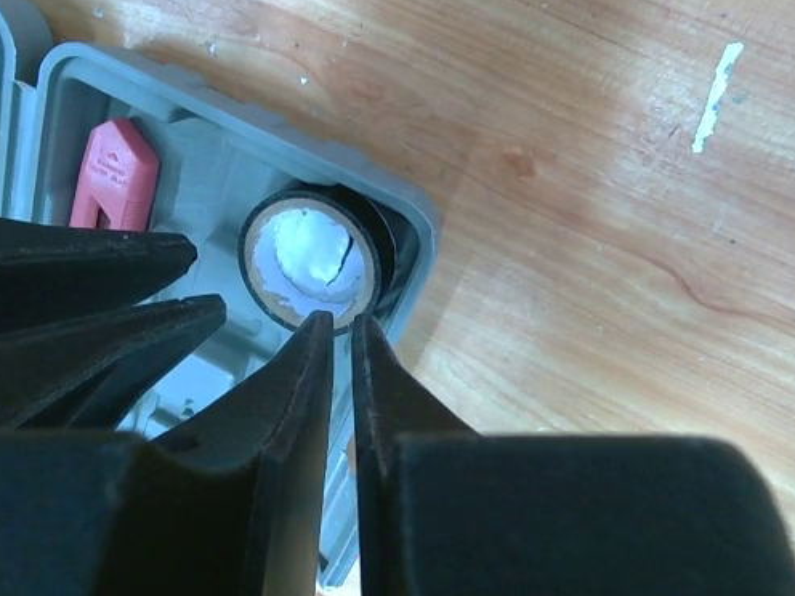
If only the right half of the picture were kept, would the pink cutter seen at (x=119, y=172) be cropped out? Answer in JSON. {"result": "yes"}
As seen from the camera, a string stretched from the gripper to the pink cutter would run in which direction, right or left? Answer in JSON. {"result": "left"}
